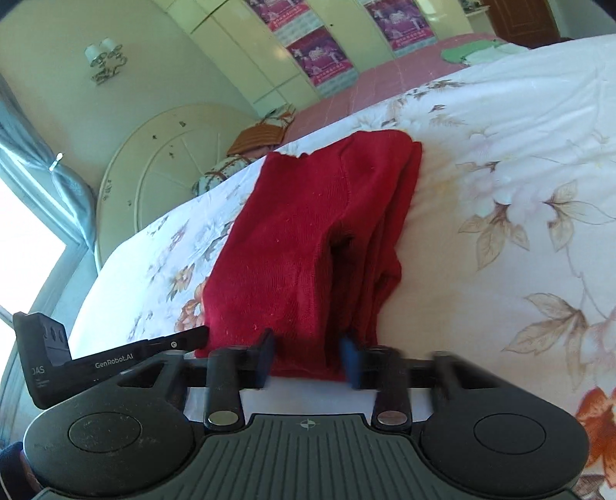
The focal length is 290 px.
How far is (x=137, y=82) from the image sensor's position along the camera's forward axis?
52.67 inches

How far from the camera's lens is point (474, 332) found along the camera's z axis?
13.4 cm

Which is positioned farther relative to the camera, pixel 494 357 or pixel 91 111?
pixel 91 111

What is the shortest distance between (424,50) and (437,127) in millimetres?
1581

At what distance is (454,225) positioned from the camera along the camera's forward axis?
18.5cm

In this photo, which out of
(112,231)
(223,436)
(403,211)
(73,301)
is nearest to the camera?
(223,436)

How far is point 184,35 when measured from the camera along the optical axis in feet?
5.547

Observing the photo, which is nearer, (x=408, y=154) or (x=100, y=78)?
(x=408, y=154)

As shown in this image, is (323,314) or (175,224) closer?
(323,314)

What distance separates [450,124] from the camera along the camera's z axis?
25.2cm

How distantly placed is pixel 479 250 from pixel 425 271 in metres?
0.040

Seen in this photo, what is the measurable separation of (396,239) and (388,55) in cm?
232.1

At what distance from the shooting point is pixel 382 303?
0.578 feet

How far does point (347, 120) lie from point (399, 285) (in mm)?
329

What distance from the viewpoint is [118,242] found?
1.138 meters

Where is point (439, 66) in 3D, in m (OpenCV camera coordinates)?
(0.591, -0.911, 0.971)

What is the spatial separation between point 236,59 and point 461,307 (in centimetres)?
262.3

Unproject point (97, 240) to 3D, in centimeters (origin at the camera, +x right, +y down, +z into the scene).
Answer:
(-95.1, -11.9, 104.3)

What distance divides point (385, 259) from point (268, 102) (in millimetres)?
2574

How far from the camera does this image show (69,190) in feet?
3.036

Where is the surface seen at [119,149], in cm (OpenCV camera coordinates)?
(-99.9, -62.6, 118.6)

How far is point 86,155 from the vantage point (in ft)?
3.499

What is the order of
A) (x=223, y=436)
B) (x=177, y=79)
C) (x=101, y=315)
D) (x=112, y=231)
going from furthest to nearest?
(x=177, y=79) > (x=112, y=231) > (x=101, y=315) > (x=223, y=436)
